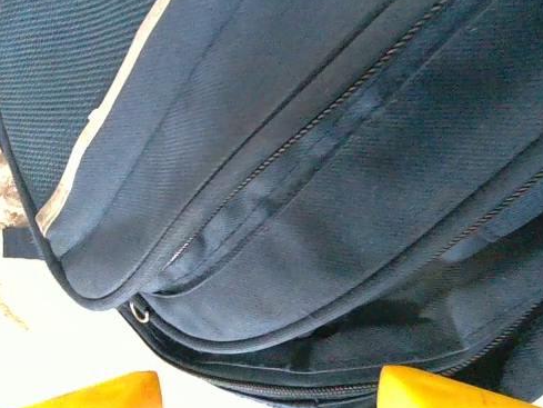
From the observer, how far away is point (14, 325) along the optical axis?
34.5 cm

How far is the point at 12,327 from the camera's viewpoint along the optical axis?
1.137 ft

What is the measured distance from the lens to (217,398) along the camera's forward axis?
0.252 meters

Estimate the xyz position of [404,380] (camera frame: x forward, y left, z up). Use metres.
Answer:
(0.081, -0.025, -0.034)

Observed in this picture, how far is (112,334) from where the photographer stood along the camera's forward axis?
0.961 feet

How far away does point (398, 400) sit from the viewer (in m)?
0.079

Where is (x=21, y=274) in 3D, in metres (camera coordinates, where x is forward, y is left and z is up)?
(0.341, 0.201, -0.056)

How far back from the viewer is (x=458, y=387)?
78mm

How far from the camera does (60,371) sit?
0.318 meters

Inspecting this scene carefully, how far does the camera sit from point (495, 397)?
7.4cm

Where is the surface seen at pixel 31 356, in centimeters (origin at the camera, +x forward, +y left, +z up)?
(33.5, 19.1, -12.1)

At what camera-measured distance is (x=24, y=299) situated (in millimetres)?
339
